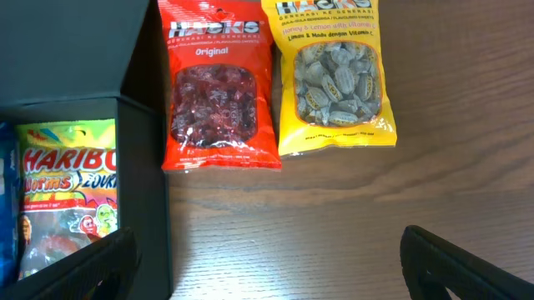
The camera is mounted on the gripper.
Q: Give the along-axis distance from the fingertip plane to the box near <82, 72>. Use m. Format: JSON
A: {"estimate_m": 0.140}
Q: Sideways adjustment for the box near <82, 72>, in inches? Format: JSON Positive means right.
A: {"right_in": -5.6}
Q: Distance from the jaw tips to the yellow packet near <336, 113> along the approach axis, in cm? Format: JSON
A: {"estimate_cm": 16.1}
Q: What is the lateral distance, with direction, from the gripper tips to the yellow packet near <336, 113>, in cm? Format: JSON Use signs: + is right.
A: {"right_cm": 6.3}
